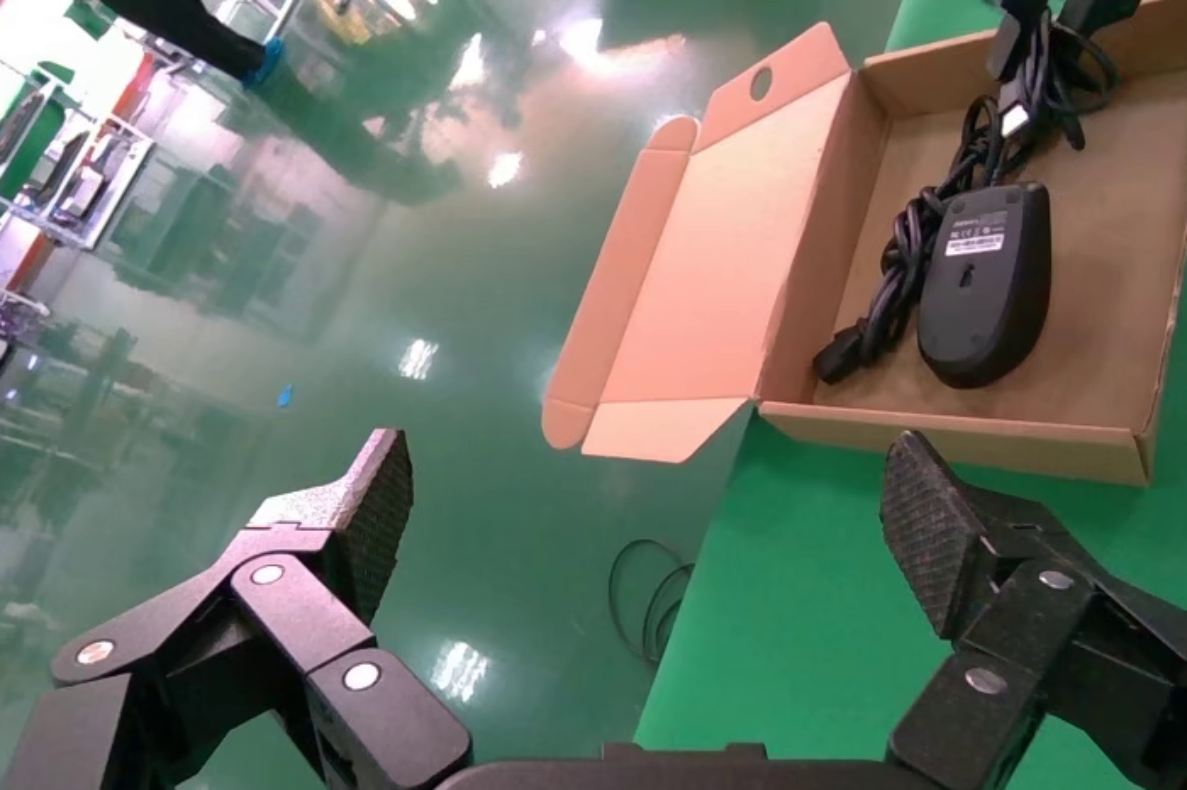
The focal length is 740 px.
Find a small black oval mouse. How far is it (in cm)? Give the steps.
Location: (986, 282)
Endpoints: (983, 189), (983, 383)
Apparent size = 383 - 189 = 194 px
Real size: about 10.0 cm
Depth = focal length * real size / apparent size = 740 * 10.0 / 194 = 38.1 cm
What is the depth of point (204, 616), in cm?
10.5
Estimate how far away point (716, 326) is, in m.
0.483
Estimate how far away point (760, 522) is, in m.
0.444
